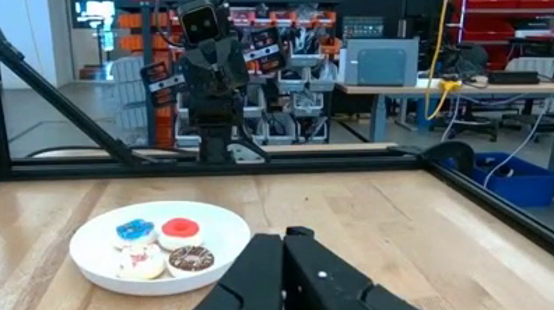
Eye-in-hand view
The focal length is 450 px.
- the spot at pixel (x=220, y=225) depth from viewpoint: 52.6 centimeters
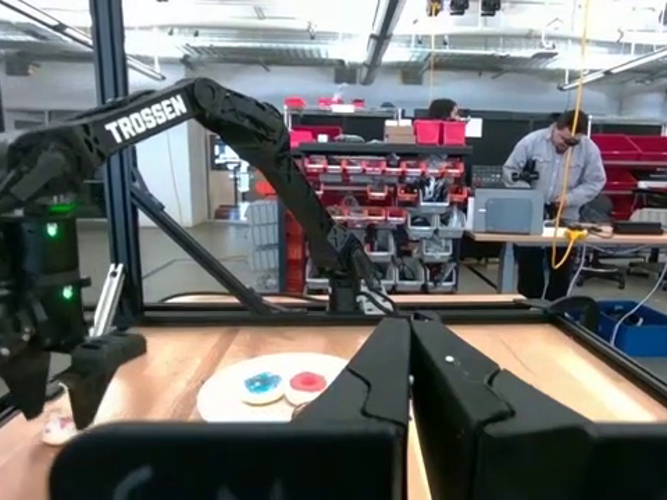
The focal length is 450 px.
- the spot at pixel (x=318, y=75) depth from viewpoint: 511.8 centimeters
